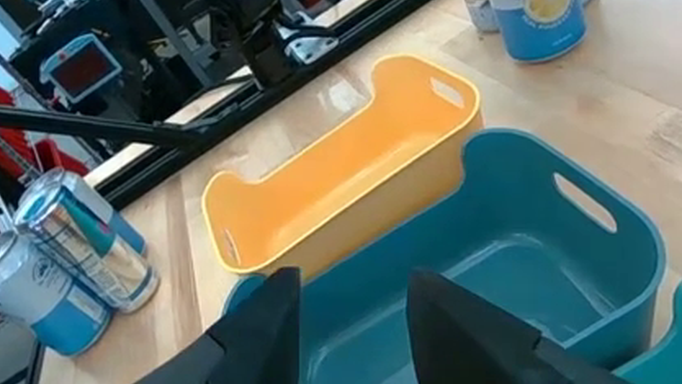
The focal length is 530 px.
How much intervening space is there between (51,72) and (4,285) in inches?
91.73

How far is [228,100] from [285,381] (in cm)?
65.5

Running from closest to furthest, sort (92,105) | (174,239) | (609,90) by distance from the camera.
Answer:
1. (609,90)
2. (174,239)
3. (92,105)

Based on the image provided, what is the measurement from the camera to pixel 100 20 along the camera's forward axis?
253.1 cm

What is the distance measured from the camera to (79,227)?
1.445 ft

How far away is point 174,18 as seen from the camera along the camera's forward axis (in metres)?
2.898

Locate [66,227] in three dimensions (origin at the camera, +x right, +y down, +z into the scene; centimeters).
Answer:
(-23.4, 3.1, 43.3)

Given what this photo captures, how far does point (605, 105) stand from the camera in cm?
40.0

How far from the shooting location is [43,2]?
252.4 cm

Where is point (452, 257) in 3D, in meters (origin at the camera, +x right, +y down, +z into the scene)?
(0.071, 0.042, 0.349)

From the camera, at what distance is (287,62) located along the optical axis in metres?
0.660

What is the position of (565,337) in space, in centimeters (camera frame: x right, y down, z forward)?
(11.7, 7.7, 28.6)

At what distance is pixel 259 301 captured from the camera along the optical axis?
84 mm

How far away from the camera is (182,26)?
2924 mm

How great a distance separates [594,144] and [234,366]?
14.62 inches

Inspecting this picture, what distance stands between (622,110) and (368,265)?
216 mm

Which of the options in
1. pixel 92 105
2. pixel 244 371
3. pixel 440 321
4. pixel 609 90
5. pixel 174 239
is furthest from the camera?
pixel 92 105

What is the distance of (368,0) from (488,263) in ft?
1.577

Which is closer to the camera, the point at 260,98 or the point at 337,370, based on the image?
the point at 337,370

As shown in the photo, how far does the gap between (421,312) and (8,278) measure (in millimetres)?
437

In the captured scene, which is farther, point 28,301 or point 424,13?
point 424,13

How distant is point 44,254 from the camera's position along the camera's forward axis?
0.439m

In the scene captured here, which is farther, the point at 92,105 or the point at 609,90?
the point at 92,105
